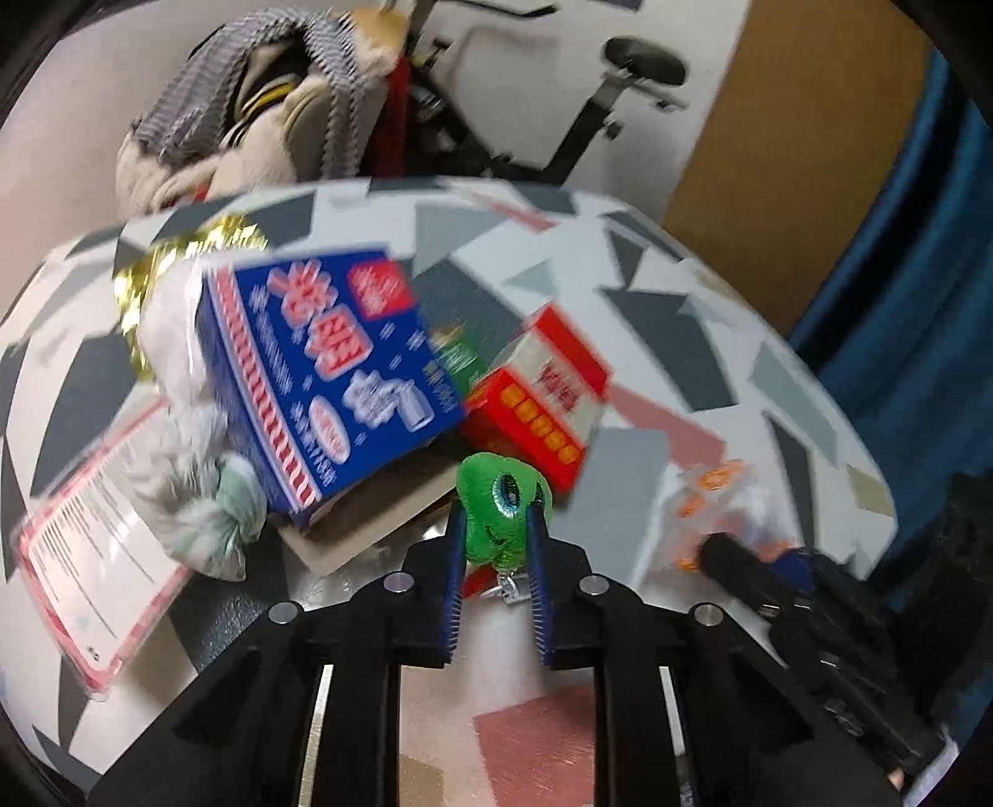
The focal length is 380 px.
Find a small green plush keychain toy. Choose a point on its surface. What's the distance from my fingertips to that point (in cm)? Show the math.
Where the fingertips would meet: at (492, 511), depth ~ 13.1 cm
Small green plush keychain toy: at (494, 486), depth ~ 12.2 cm
Forward = object depth - fingertip depth = 12.2 - 13.1 = -0.9 cm
Right of the fingertips ~ 0.1 cm
Down from the fingertips ~ -1.1 cm
Distance = sqrt(forward**2 + right**2 + down**2) = sqrt((-0.9)**2 + 0.1**2 + (-1.1)**2) = 1.4 cm
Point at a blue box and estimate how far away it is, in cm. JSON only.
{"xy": [329, 379], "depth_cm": 11.6}
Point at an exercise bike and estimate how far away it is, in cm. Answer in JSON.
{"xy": [442, 144], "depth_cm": 88.2}
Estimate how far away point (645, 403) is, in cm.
23.3
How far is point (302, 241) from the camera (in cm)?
28.6
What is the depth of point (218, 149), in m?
0.463
